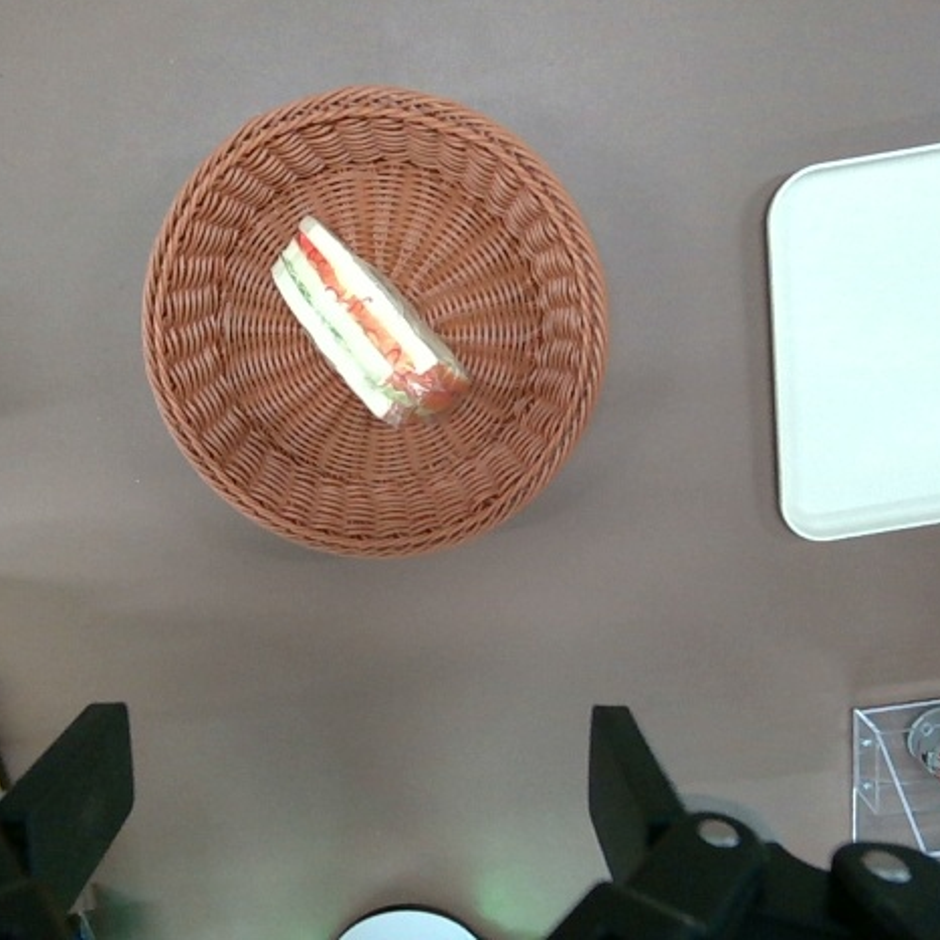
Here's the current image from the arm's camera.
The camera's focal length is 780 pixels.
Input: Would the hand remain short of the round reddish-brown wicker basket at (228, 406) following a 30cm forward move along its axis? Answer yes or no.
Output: Yes
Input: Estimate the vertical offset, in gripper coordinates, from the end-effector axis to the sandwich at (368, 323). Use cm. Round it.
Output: 9 up
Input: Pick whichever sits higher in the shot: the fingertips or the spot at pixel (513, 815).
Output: The fingertips
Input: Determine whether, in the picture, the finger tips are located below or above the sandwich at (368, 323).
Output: Below
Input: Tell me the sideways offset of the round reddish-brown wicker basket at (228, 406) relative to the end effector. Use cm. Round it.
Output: 12 to the left
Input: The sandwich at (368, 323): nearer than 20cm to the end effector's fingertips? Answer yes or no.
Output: No
